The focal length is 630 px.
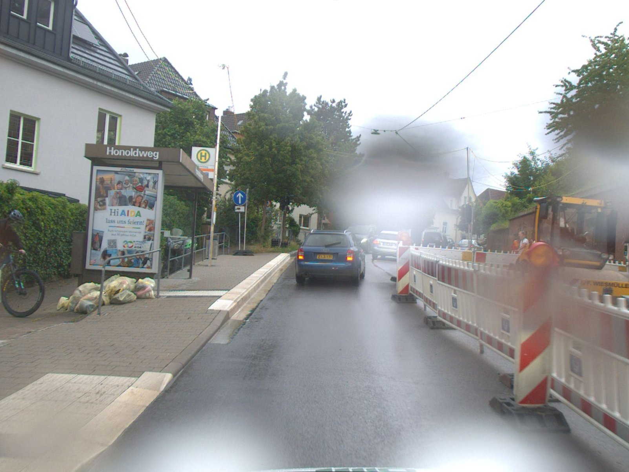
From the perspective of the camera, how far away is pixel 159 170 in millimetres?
12139

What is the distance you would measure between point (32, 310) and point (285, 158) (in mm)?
21734

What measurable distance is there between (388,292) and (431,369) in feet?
26.6

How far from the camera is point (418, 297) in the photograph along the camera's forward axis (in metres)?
13.7

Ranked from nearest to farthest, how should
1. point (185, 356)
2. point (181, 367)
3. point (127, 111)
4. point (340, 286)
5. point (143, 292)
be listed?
point (181, 367) < point (185, 356) < point (143, 292) < point (340, 286) < point (127, 111)

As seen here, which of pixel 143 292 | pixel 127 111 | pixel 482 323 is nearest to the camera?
pixel 482 323

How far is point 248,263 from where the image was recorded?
21452 millimetres

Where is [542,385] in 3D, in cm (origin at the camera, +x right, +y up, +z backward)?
(191, -119, -527)

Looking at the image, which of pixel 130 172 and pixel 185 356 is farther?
pixel 130 172

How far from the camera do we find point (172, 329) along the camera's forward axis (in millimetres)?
9127

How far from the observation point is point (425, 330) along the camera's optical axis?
9780 mm

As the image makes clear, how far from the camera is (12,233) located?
10928 mm

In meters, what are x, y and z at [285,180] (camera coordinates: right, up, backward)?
(-1.43, 2.67, -32.10)

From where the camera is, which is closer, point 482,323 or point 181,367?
point 181,367

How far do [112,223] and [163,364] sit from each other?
5.81 m

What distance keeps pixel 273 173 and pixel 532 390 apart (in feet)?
87.8

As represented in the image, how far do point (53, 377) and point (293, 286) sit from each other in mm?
10475

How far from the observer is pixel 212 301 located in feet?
37.3

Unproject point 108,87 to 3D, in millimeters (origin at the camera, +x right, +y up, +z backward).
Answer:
(-7019, 4841, -21865)

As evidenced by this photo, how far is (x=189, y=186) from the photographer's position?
16.0 meters

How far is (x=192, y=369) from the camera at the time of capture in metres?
7.00

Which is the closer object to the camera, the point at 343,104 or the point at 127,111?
the point at 127,111

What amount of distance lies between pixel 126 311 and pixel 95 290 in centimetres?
100
